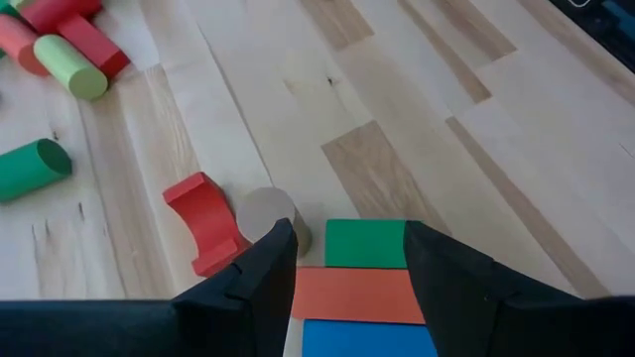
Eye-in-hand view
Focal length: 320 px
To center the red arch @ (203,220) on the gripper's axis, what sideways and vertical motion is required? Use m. It's 0.088 metres left and 0.042 metres down.
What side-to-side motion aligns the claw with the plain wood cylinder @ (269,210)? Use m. My estimate is 0.036 metres left.
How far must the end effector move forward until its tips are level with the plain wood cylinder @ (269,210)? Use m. That'd be 0.051 metres.
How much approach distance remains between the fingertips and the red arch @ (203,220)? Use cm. That'd be 9.5 centimetres.
